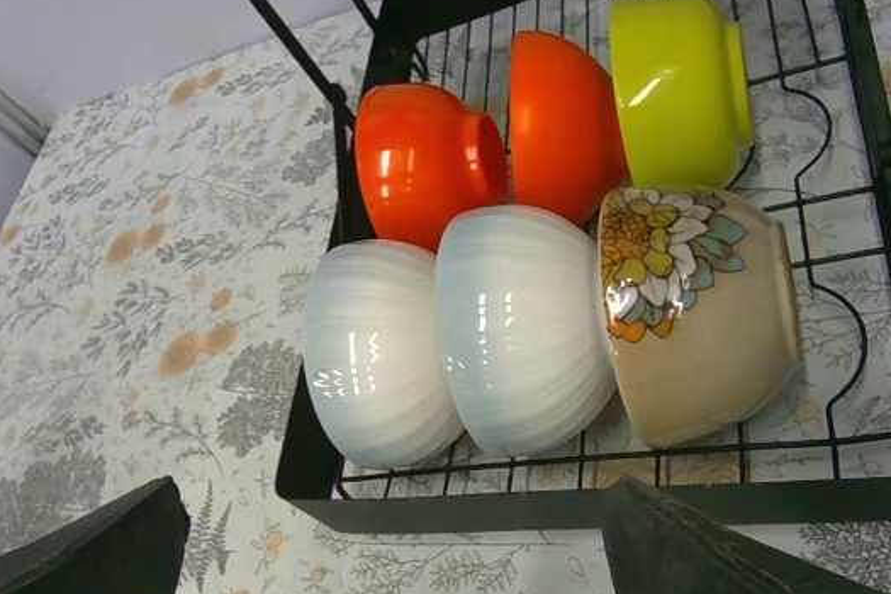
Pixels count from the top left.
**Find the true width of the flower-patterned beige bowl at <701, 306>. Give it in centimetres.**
Around 6.7 centimeters.

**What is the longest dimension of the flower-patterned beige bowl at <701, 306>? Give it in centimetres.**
Around 9.5 centimeters.

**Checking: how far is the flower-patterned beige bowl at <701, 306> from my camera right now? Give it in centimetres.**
Around 26.4 centimeters.

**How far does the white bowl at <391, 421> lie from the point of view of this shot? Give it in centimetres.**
Around 33.4 centimeters.

